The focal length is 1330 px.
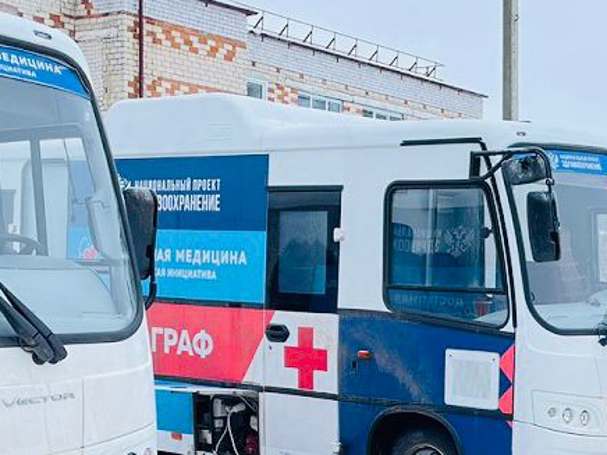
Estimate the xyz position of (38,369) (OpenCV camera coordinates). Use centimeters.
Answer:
(-108, 58, 555)

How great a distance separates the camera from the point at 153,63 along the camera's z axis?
26.3 metres

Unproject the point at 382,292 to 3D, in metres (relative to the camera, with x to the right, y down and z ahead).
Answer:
(0.57, 0.48, 9.65)

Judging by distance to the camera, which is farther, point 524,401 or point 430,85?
point 430,85

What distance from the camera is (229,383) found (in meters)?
10.7

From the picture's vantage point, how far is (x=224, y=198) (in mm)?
10958

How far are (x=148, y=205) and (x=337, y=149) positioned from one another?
11.9ft

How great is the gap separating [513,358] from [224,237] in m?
2.98

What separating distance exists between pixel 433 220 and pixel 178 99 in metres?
3.05

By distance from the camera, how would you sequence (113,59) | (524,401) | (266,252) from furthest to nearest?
(113,59)
(266,252)
(524,401)

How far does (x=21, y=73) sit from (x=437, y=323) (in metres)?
4.01

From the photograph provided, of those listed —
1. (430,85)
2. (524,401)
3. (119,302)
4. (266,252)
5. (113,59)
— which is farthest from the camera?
(430,85)

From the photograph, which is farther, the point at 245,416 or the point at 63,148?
the point at 245,416

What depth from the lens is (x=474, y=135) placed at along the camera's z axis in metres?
9.29

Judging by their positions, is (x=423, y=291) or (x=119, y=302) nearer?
(x=119, y=302)

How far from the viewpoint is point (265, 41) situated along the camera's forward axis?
31.0m

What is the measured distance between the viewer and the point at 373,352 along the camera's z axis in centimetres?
967

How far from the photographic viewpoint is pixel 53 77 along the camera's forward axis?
6.43 meters

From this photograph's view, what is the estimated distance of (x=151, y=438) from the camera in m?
6.14

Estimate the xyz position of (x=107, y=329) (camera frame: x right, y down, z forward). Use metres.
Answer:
(-0.86, 0.45, 5.98)

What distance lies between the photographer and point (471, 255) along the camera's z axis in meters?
9.17

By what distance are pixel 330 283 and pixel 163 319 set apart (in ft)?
6.23

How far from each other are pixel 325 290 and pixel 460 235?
1286mm
